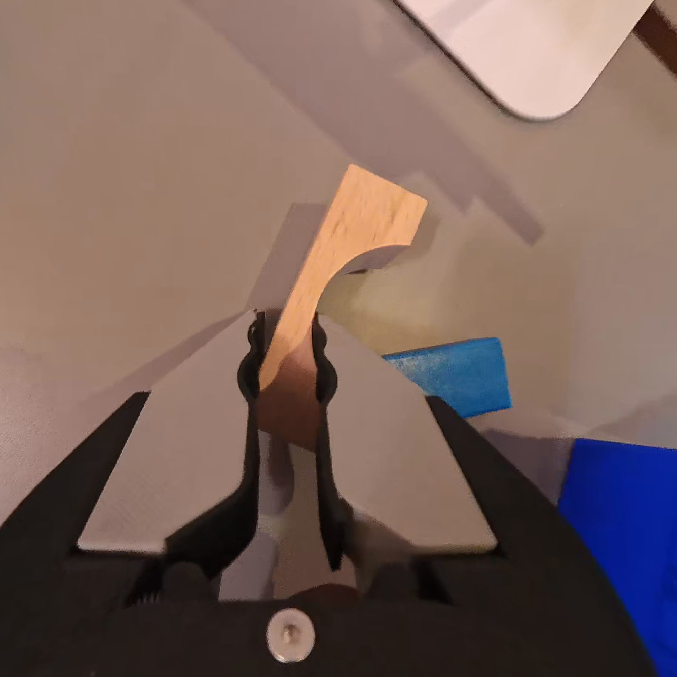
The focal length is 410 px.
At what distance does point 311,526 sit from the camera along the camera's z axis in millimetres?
160

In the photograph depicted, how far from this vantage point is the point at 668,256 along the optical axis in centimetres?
22.0

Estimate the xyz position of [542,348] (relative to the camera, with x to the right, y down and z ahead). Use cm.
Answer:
(9.0, 0.6, 19.7)

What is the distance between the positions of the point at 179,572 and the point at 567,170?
0.735 ft

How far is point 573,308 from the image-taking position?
0.20 m

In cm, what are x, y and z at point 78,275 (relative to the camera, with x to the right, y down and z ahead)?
(-9.5, -2.2, 13.8)

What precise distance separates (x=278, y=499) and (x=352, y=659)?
11.6cm

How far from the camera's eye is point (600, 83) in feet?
0.70

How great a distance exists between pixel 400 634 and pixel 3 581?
0.06 metres

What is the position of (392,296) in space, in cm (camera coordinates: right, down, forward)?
(2.1, -1.7, 17.6)

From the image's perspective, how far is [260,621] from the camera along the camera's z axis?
0.05 metres

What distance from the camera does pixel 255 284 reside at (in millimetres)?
158

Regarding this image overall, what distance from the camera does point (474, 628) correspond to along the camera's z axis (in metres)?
0.05

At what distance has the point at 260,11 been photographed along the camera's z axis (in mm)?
163

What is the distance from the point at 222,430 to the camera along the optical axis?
0.08m

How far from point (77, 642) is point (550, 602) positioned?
0.06 metres

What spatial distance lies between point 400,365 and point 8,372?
0.463 ft

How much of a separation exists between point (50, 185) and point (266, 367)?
0.340 feet
